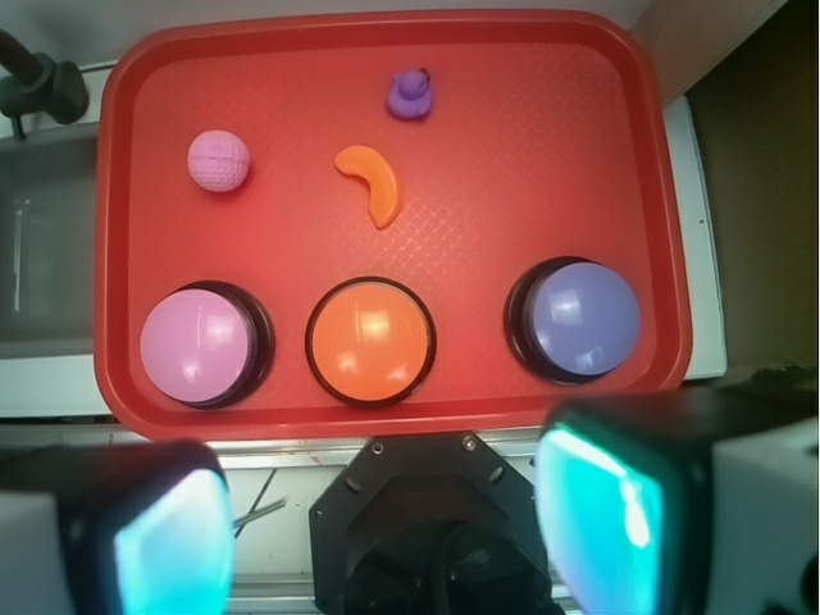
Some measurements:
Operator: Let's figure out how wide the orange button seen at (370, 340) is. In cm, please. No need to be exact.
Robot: The orange button seen at (370, 340): about 8 centimetres.
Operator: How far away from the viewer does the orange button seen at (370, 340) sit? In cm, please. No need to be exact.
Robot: The depth is 26 centimetres.
